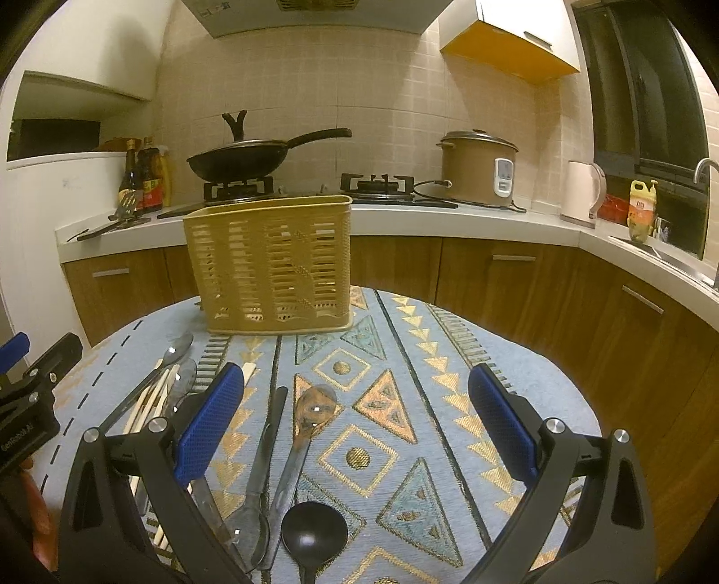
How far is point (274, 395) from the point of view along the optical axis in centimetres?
22.6

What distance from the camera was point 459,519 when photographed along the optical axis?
0.121m

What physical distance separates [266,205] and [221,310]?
13.7 cm

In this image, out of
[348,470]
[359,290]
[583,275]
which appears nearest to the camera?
[348,470]

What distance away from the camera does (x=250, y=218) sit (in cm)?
25.0

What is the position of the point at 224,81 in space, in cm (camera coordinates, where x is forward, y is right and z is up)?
(76.9, -53.6, 84.5)

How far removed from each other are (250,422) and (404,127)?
111.7 cm

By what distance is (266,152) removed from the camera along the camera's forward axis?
0.628 m

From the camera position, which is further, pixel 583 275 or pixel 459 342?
pixel 583 275

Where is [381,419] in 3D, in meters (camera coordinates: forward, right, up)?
(0.205, 0.018, -0.101)

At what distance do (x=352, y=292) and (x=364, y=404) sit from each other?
0.213 metres

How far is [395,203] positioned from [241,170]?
41.6cm

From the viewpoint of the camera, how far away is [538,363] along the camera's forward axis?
0.855ft

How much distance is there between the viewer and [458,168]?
776mm

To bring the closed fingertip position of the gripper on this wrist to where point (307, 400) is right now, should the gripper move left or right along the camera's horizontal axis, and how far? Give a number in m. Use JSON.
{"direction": "left", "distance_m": 0.045}

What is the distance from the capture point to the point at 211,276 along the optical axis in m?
0.278

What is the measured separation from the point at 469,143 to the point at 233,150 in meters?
0.672

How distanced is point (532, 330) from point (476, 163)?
537 mm

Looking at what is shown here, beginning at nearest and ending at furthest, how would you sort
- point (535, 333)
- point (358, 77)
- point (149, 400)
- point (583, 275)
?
1. point (149, 400)
2. point (583, 275)
3. point (535, 333)
4. point (358, 77)

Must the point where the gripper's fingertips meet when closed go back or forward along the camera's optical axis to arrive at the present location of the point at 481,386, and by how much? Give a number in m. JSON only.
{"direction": "back", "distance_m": 0.036}

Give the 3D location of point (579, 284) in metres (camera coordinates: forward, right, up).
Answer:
(0.613, 0.638, 0.024)

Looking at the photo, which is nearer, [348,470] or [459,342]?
[348,470]

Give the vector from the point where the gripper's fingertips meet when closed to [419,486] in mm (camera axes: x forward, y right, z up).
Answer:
(19, 39, -92)

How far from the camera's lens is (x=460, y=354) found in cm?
27.7

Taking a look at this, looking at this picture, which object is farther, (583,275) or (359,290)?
(583,275)

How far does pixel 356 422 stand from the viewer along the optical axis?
202mm

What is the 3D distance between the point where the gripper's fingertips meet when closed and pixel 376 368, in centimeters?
13.9
